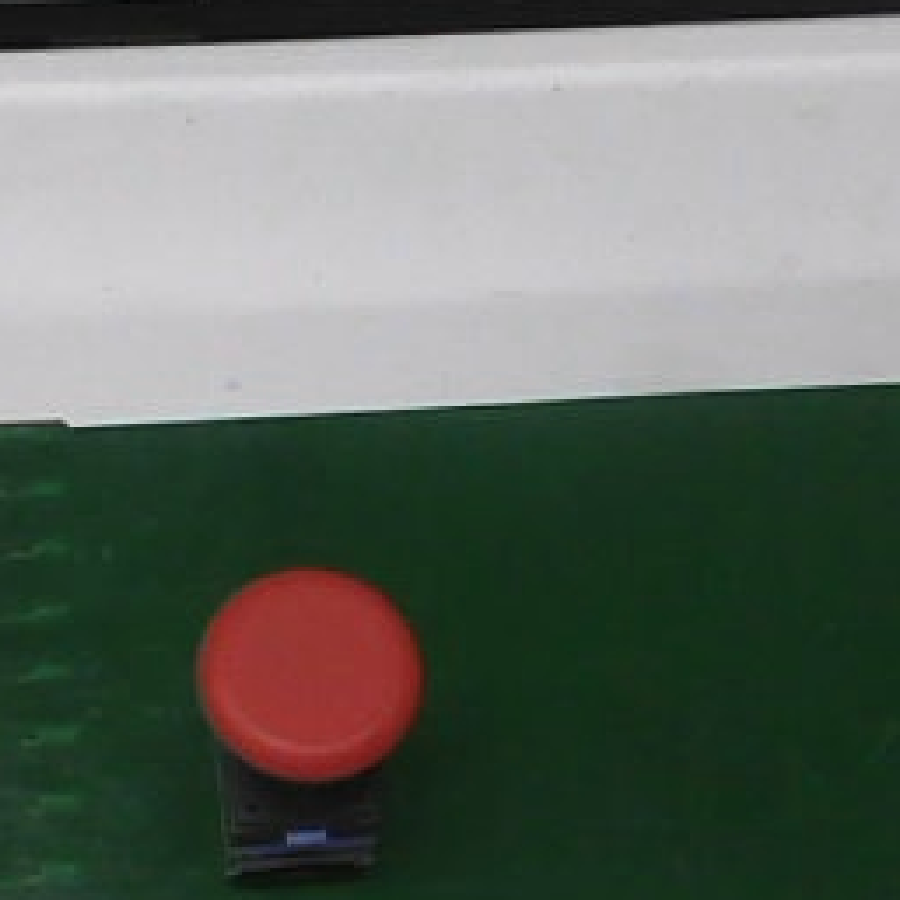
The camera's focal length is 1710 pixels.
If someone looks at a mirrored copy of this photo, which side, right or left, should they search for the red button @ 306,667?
right

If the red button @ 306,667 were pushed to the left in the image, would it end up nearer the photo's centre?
no

